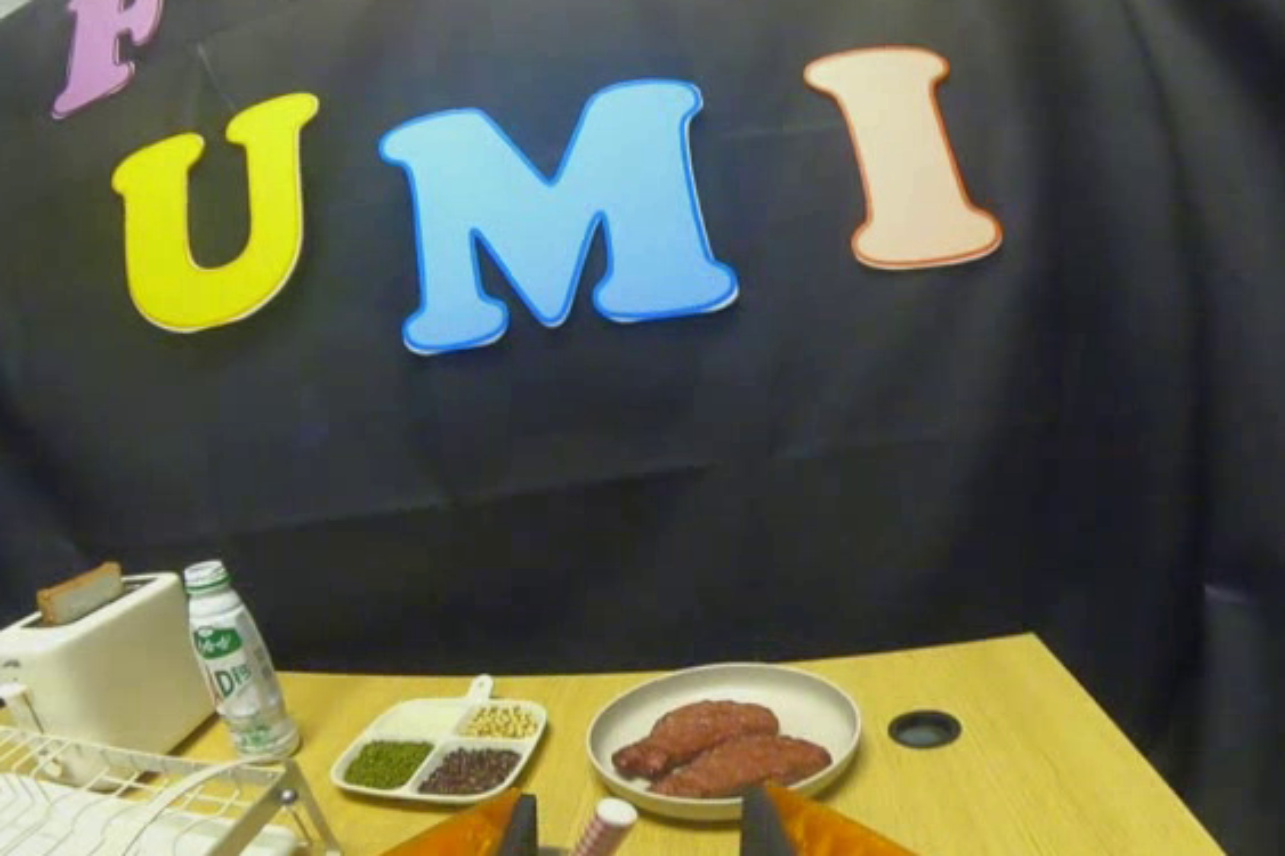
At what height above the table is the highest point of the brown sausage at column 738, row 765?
approximately 0.8 inches

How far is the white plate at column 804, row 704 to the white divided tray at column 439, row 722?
approximately 11.9 inches

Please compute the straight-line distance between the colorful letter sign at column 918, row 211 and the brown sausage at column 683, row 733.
approximately 24.1 inches

